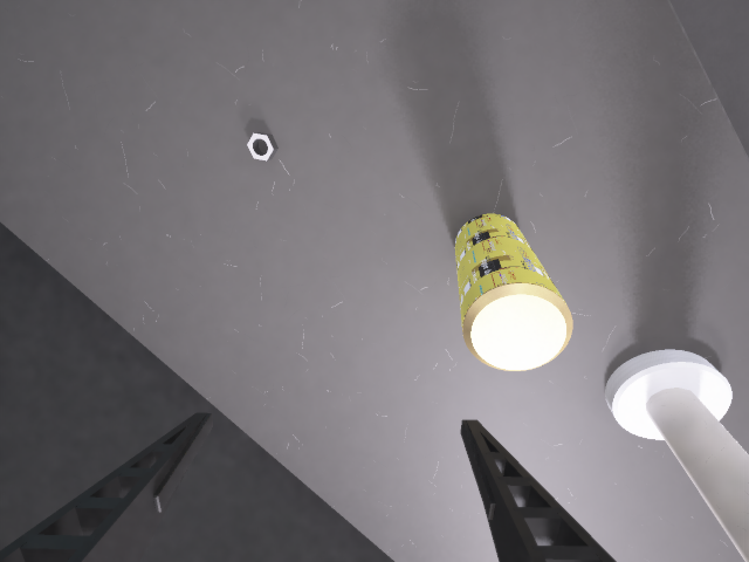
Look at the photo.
| gripper-frame in-plane gripper move to point 604,173 | Right: 18.1 centimetres; up: 8.1 centimetres. |
| the can forward distance from tips along the tool axis | 5.5 centimetres. |
| the nut relative to gripper | Left: 8.3 centimetres; up: 9.9 centimetres; forward: 20.3 centimetres. |
| point 529,262 forward offset from the fingertips along the tool axis | 8.4 centimetres. |
| the can lateral offset from the jaws | Right: 7.7 centimetres. |
| horizontal and vertical TCP correction for point 529,262 | Right: 9.9 centimetres; up: 3.6 centimetres. |
| tool-frame move to point 186,64 | Left: 13.2 centimetres; up: 16.1 centimetres; forward: 21.0 centimetres. |
| Own-frame vertical gripper shift toward the can | Up. |
